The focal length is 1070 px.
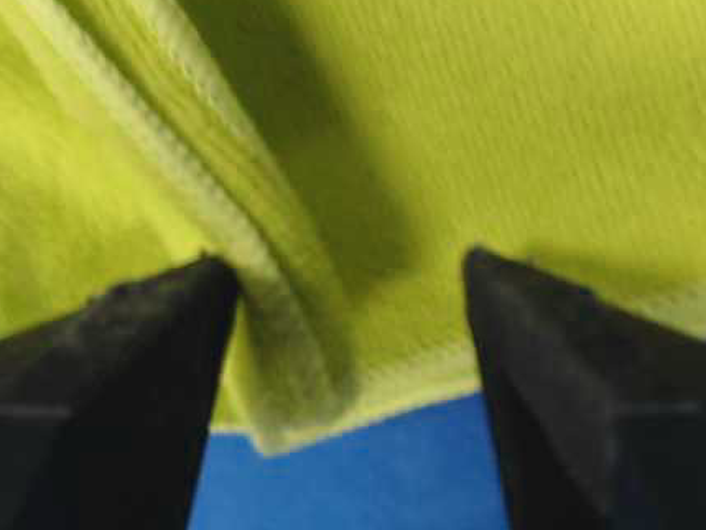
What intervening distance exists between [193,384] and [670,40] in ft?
0.279

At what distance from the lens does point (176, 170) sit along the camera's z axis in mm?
135

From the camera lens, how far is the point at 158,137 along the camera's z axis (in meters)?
0.135

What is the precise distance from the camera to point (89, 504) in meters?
0.094

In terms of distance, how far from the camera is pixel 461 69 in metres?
0.154

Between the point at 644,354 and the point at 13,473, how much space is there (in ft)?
0.190

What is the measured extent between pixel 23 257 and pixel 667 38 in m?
0.099

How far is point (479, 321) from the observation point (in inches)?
5.43

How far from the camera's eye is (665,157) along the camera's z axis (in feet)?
0.510

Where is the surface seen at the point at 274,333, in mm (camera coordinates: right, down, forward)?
(-11, 9, 143)

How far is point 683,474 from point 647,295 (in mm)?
81

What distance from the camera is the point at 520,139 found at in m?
0.155

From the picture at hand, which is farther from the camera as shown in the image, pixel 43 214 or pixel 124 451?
pixel 43 214

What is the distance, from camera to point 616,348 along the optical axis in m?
0.104

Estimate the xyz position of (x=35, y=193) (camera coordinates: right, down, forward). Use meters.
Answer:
(-0.046, -0.010, 0.155)

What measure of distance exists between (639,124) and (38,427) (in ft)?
0.336

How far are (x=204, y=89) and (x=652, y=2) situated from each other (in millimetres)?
68

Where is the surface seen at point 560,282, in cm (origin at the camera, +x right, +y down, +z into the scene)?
(2.6, 0.2, 13.5)

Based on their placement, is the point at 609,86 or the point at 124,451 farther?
the point at 609,86

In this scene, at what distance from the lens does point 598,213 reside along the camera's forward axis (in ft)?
0.510

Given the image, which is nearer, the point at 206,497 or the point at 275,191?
the point at 275,191
